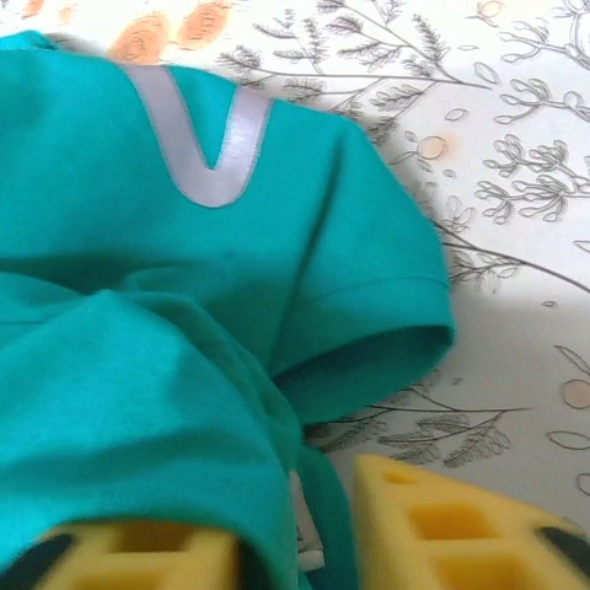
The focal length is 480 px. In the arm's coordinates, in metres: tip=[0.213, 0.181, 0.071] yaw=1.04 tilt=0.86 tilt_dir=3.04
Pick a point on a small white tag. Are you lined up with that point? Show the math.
Small white tag: at (306, 532)
Going straight down, the gripper lands at: (304, 477)
Error right in the picture ≈ -0.017 m
Error up in the picture ≈ -0.016 m
Picture right, in the arm's axes = (cos(yaw), sin(yaw)) = (cos(1.04), sin(1.04)) = (0.506, 0.862)
Picture up, in the arm's axes = (-sin(yaw), cos(yaw)) = (-0.862, 0.506)
Move = error right · picture right + error up · picture up = -0.017 · (0.506, 0.862) + (-0.016) · (-0.862, 0.506) = (0.005, -0.023) m
Target = tip + move = (0.213, 0.181) + (0.005, -0.023) = (0.218, 0.158) m
Length of the move = √(0.005² + (-0.023)²) = 0.024 m
Lined up (within 0.02 m)? 0.024 ≥ 0.02, so no
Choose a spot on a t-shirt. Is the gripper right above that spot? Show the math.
T-shirt: at (86, 246)
Going straight down, the gripper lands at: (304, 477)
Error right in the picture ≈ -0.063 m
Error up in the picture ≈ 0.059 m
Picture right, in the arm's axes = (cos(yaw), sin(yaw)) = (cos(1.04), sin(1.04)) = (0.506, 0.862)
Picture up, in the arm's axes = (-sin(yaw), cos(yaw)) = (-0.862, 0.506)
Move = error right · picture right + error up · picture up = -0.063 · (0.506, 0.862) + 0.059 · (-0.862, 0.506) = (-0.083, -0.024) m
Target = tip + move = (0.213, 0.181) + (-0.083, -0.024) = (0.130, 0.157) m
Length of the move = √((-0.083)² + (-0.024)²) = 0.086 m
Lined up (within 0.02 m)? 0.086 ≥ 0.02, so no
